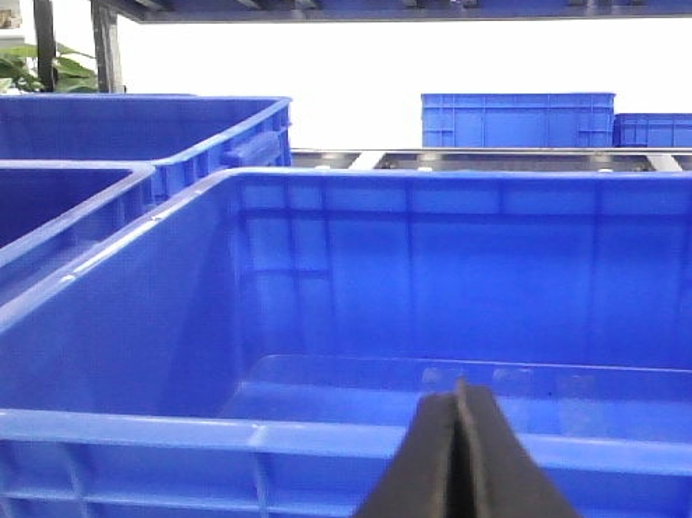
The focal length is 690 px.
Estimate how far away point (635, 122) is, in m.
1.815
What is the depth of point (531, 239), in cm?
51.0
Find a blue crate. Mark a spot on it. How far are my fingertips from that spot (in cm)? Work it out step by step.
Where the fingertips would meet: pixel (460, 442), depth ≈ 11.7 cm
Blue crate: pixel (566, 119), depth ≈ 152.2 cm
Ahead = object depth - fingertip depth = 152.2 - 11.7 = 140.5 cm
Right of the fingertips ≈ 27.0 cm
Down from the fingertips ≈ -32.9 cm
Straight-line distance = sqrt(ahead^2 + right^2 + down^2) = sqrt(140.5^2 + 27.0^2 + (-32.9)^2) = 146.8 cm
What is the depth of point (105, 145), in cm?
87.9
